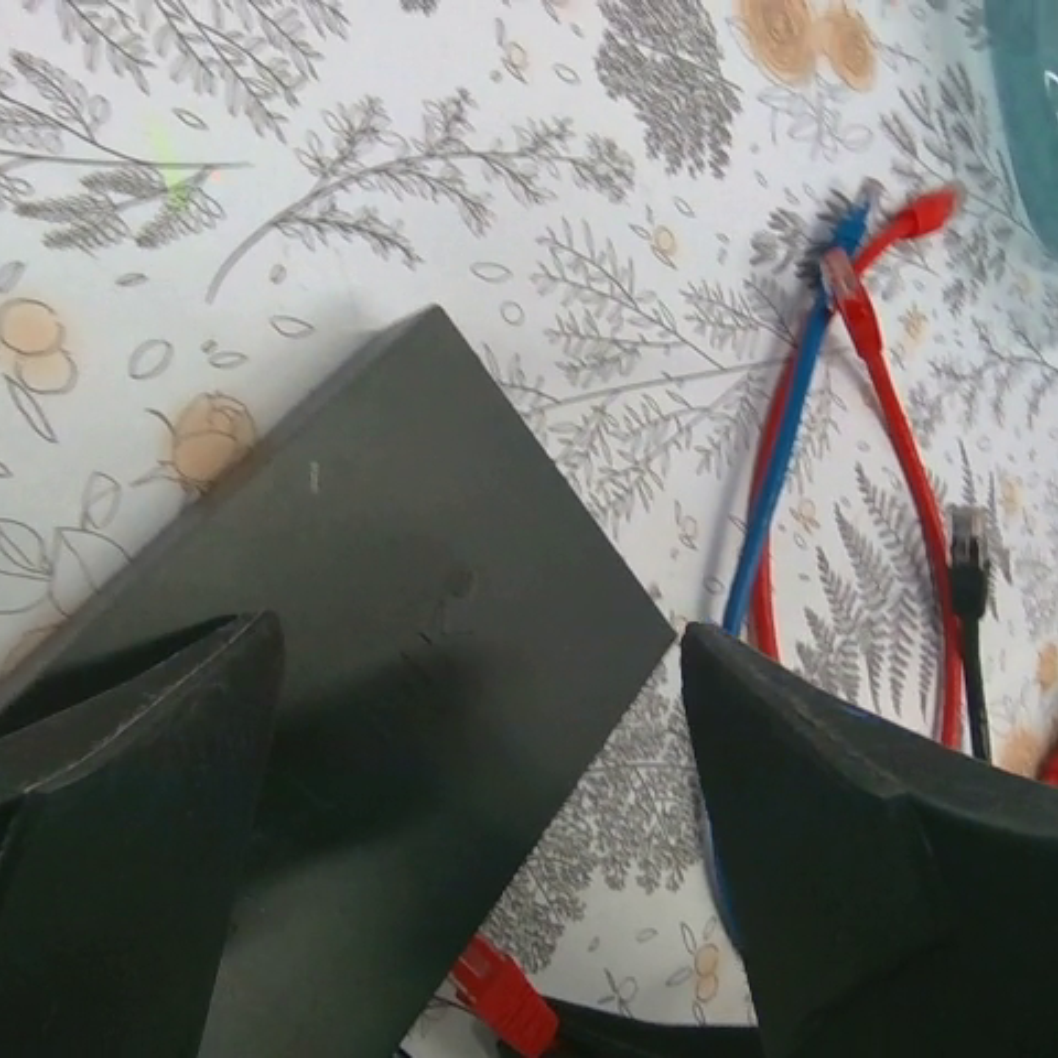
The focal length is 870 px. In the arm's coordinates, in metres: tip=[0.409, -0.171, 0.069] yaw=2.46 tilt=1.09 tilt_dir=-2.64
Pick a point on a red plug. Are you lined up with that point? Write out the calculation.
Red plug: pixel (499, 997)
Where the gripper would land if lowered straight down: (413, 638)
Offset right in the picture ~ 0.028 m
Offset up in the picture ~ -0.078 m
Picture right, in the arm's axes = (cos(yaw), sin(yaw)) = (cos(2.46), sin(2.46)) = (-0.777, 0.630)
Picture up, in the arm's axes = (-sin(yaw), cos(yaw)) = (-0.630, -0.777)
Move = offset right * picture right + offset up * picture up = 0.028 * (-0.777, 0.630) + (-0.078) * (-0.630, -0.777) = (0.027, 0.078) m
Target = tip + move = (0.409, -0.171) + (0.027, 0.078) = (0.436, -0.093) m
Distance to move = sqrt(0.027**2 + 0.078**2) = 0.083 m
Lined up (within 0.02 m)? 0.083 >= 0.02, so no
